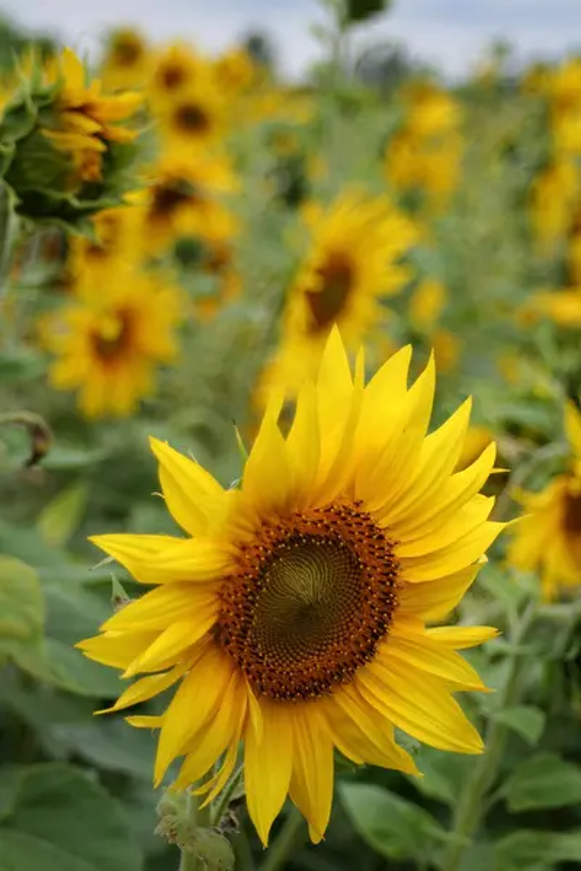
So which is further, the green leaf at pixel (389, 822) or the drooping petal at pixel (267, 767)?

green leaf

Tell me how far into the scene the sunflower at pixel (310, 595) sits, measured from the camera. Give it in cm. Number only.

72.9

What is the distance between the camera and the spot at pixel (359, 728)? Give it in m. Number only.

0.729

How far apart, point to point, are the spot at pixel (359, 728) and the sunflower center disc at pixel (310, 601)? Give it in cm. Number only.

5.1

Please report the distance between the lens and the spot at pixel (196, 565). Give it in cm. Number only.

67.5

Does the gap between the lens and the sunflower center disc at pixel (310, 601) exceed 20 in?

Yes.

